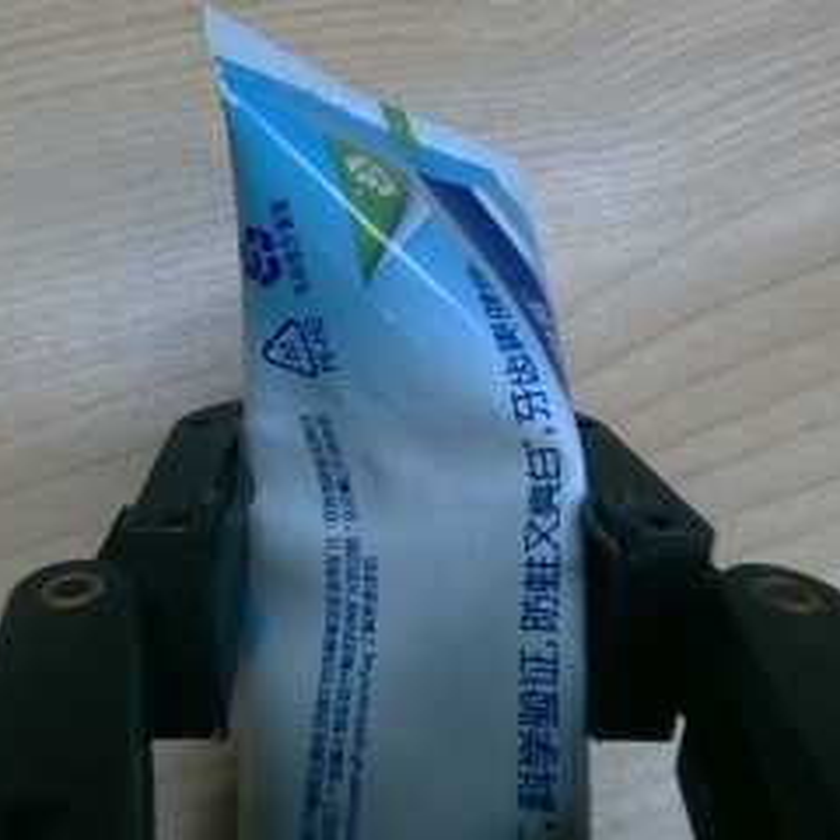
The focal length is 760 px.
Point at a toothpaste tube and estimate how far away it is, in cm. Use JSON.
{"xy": [414, 670], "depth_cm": 7.3}
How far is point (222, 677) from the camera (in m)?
0.07
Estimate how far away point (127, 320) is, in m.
0.12
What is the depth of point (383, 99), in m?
0.12
